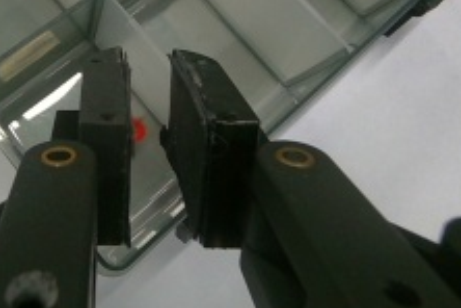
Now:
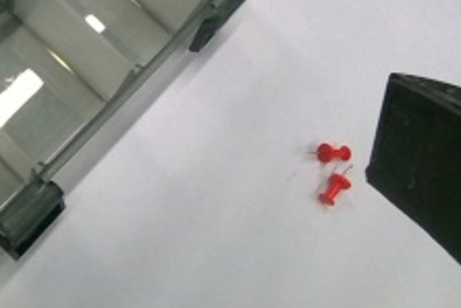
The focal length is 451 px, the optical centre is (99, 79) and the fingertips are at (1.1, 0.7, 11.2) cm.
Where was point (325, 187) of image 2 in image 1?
out of view
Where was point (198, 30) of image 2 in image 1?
[408, 10]
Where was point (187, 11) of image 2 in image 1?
out of view
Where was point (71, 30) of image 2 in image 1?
out of view
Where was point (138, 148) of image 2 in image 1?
[314, 137]
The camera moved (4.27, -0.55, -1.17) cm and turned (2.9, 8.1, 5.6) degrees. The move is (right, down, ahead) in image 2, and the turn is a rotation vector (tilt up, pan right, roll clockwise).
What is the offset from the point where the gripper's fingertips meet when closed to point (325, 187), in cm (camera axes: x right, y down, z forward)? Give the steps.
Same point in image 1: out of view, so can't triangulate
Depth by eye ≈ 20.5 cm
Right of the camera = (x − centre x) × depth / focal length = (325 − 99) × 20.5 / 451 = 10.3 cm
Down from the camera = (y − centre y) × depth / focal length = (187 − 79) × 20.5 / 451 = 4.9 cm
Offset = (right, down, depth) − fingertips = (10.3, 4.9, 20.5) − (1.1, 0.7, 11.2) = (9.2, 4.2, 9.3) cm
Is that point where the fingertips would close? no
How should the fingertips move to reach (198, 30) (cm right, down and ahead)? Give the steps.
Same point in image 1: (408, 10)
Lens distortion: small
Without the rotation = (408, 10) rotated by (-2.9, -8.1, -5.6) degrees = (314, 13)
Shift in x = 314 − 198 = 116 px
Pixels from centre = 314 − 99 = 215 px
Depth = (focal length × move right − pixels from centre × move ahead) / shift = (451 × 4.27 − 215 × (-1.17)) / 116 = (1925.77 − (-251.55)) / 116 = 2177.32 / 116 = 18.8 cm
Right of the camera = (x − centre x) × depth / focal length = (198 − 99) × 18.8 / 451 = 4.1 cm
Down from the camera = (y − centre y) × depth / focal length = (30 − 79) × 18.8 / 451 = -2.0 cm
Offset = (right, down, depth) − fingertips = (4.1, -2.0, 18.8) − (1.1, 0.7, 11.2) = (3.0, -2.7, 7.6) cm
Is that point where the fingertips would close? no
